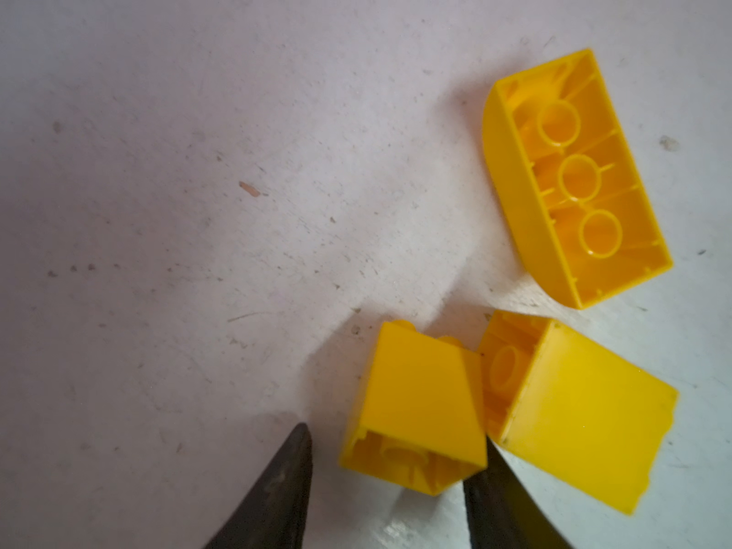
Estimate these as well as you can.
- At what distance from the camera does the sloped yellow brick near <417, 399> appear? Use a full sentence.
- The camera is separated from the sloped yellow brick near <417, 399> by 7.8 cm.
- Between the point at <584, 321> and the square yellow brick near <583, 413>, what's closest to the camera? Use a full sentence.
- From the camera's viewpoint, the closer of the point at <584, 321> and the square yellow brick near <583, 413> is the square yellow brick near <583, 413>.
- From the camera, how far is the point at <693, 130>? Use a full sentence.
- The point at <693, 130> lies at roughly 10.6 cm from the camera.
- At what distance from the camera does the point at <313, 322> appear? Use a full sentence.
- From where the picture was taken, the point at <313, 322> is about 10.2 cm away.
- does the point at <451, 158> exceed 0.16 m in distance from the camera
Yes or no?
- no
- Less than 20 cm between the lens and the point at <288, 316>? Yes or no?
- yes
